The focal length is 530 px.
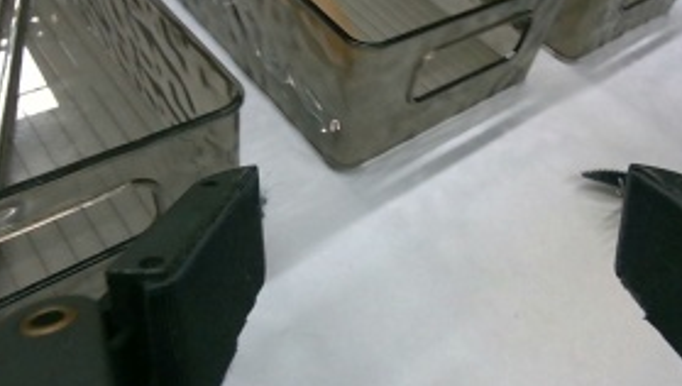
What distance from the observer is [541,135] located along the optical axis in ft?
0.951

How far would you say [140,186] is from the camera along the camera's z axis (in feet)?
0.554

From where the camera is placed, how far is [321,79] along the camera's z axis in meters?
0.228

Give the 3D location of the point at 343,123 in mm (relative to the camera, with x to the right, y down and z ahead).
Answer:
(2, -31, 231)

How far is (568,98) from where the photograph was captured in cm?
31.3

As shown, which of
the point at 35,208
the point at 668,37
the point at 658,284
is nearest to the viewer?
the point at 658,284

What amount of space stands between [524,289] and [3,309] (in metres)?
0.188

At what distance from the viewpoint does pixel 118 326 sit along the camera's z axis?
0.070m

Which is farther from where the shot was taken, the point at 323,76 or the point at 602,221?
the point at 602,221

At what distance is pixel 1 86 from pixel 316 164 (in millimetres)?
152

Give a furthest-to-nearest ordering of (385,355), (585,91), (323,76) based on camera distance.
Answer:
(585,91) → (323,76) → (385,355)

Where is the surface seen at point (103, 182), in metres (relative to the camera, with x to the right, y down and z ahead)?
(-0.066, -0.003, 0.158)

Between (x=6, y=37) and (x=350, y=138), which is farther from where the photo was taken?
(x=6, y=37)

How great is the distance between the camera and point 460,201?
0.254 meters

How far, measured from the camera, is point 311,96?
0.242m

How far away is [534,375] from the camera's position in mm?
205

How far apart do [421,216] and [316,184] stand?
0.051 metres

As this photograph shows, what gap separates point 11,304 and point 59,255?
1.86 inches

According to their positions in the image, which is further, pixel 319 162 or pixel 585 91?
pixel 585 91

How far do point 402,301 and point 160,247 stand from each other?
0.518 ft

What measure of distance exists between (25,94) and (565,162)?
272 millimetres

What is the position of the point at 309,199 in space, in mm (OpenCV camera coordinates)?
(-14, 2, 247)

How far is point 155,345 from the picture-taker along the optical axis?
6.8 cm
